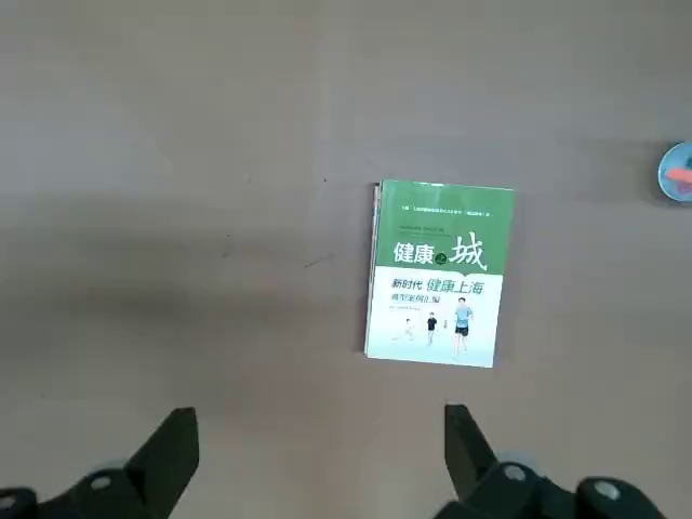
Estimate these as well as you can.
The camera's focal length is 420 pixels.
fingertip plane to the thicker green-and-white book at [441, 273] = 0.401 metres
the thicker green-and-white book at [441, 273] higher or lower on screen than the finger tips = higher
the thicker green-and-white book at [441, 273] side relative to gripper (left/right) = right
